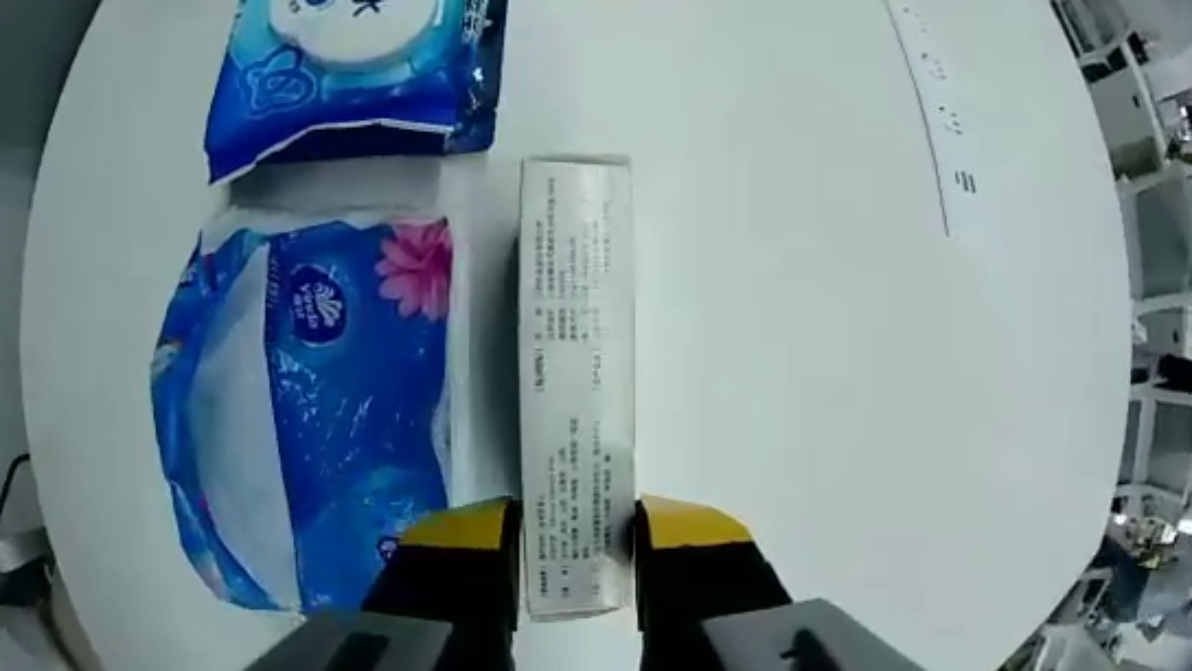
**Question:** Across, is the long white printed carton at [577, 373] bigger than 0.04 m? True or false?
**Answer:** false

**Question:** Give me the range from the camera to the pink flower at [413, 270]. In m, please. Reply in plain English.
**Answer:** The pink flower at [413, 270] is at a depth of 0.127 m.

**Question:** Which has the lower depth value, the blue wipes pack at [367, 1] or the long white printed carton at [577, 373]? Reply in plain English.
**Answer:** Of the long white printed carton at [577, 373] and the blue wipes pack at [367, 1], the one nearer the lens is the long white printed carton.

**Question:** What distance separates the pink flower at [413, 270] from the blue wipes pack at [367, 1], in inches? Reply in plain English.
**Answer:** The actual distance between the pink flower at [413, 270] and the blue wipes pack at [367, 1] is close to 4.2 in.

